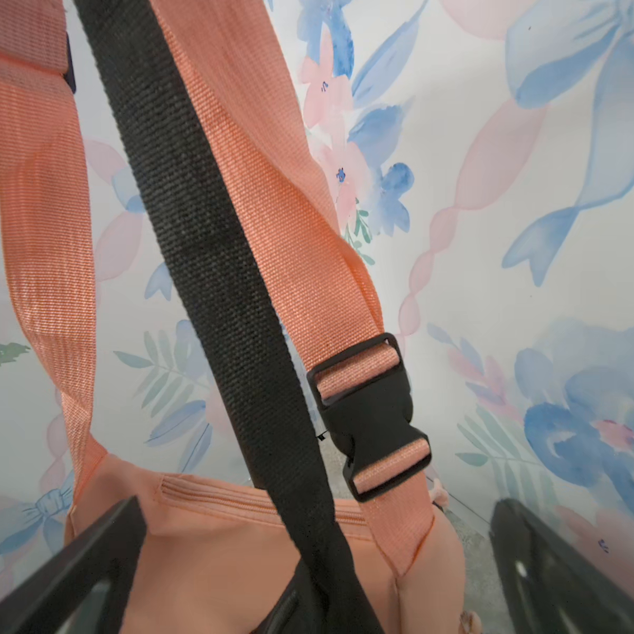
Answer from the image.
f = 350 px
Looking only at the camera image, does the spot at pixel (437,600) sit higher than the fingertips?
no

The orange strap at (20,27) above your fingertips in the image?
yes

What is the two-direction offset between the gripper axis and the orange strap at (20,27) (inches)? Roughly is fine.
5 in to the left; 5 in up

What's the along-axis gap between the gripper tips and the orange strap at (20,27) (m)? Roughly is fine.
about 0.11 m

